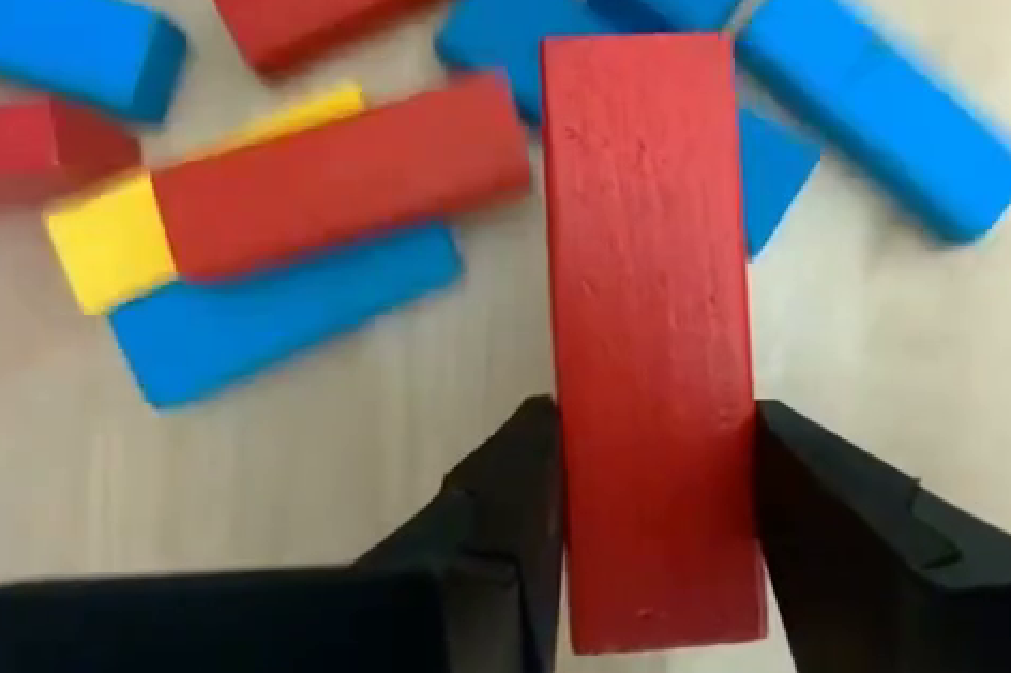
- Should the photographer's focus distance for the yellow block at pixel 106,228 be set nearer or farther compared with that for the red block at pixel 643,148?
[A] farther
[B] nearer
- A
- Which is nearer the right edge of the frame, the blue block at pixel 56,37 or the red block at pixel 643,148?
[A] the blue block
[B] the red block
- B
- If you index the photo as a matrix with rows counted from the top, does the blue block at pixel 56,37 sit in an earlier row than the yellow block at pixel 106,228?
[A] no
[B] yes
- B
- Slicing the image top to bottom at a point between the blue block at pixel 56,37 and the red block at pixel 643,148, would the blue block at pixel 56,37 be in the right or left half?
[A] left
[B] right
- A
- After a left-right mirror of this image, would the yellow block at pixel 106,228 sit in the left or right half?
[A] right
[B] left
- A
- Suppose a person claims the blue block at pixel 56,37 is farther from the lens than the red block at pixel 643,148. Is that person wrong or right?
[A] wrong
[B] right
- B
